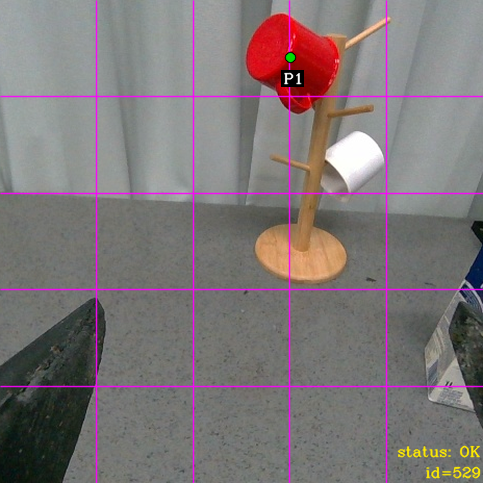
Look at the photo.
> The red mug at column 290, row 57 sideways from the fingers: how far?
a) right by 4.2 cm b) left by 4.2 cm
a
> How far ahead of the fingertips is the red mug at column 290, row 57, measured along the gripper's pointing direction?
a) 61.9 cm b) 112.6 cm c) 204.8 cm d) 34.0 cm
d
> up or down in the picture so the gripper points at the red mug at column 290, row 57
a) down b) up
b
